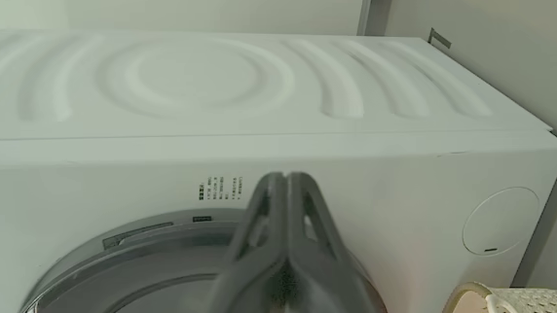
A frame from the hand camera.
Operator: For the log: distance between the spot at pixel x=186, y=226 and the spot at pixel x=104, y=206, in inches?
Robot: The estimated distance from the spot at pixel x=104, y=206 to the spot at pixel x=186, y=226 is 3.3 in.
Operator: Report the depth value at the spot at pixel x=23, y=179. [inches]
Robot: The z-distance from the camera to the spot at pixel x=23, y=179 is 17.2 in.
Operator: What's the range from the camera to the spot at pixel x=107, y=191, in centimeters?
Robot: Seen from the camera, the spot at pixel x=107, y=191 lies at a depth of 46.4 cm.
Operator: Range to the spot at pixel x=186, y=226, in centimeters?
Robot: Seen from the camera, the spot at pixel x=186, y=226 lies at a depth of 48.5 cm.
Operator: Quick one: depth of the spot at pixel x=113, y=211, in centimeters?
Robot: In this image, the depth of the spot at pixel x=113, y=211 is roughly 47.6 cm.
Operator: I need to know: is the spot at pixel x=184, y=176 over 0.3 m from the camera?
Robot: yes
